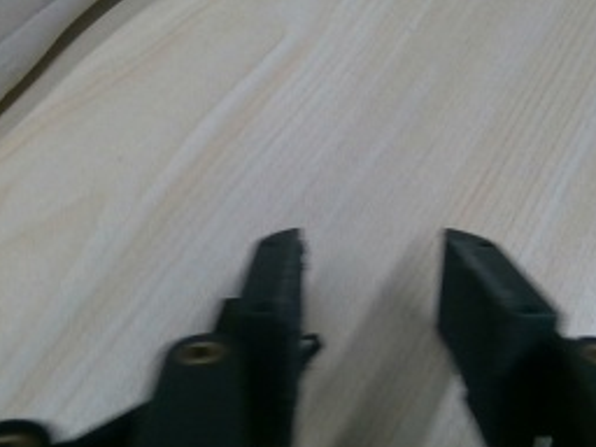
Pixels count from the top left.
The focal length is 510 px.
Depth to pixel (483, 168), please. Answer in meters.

0.130

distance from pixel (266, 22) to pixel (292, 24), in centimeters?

0.8

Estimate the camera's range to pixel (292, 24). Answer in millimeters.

158

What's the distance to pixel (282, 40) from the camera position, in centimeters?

15.4

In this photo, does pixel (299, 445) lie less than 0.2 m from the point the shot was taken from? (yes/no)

Yes

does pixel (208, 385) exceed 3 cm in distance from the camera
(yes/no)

Yes

